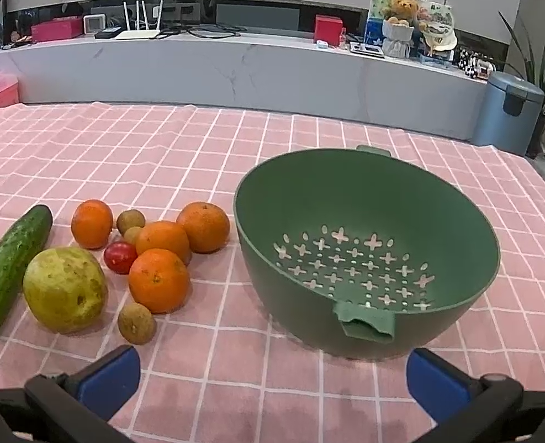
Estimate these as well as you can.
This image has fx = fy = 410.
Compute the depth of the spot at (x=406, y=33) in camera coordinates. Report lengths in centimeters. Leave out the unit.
162.1
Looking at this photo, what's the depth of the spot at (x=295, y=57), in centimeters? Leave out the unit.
162.6
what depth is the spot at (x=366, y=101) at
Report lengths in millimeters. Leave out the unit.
1698
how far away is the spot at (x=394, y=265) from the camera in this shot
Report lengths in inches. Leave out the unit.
13.6
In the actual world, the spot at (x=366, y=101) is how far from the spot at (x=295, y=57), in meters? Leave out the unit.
0.356
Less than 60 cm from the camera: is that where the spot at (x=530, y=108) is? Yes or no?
No
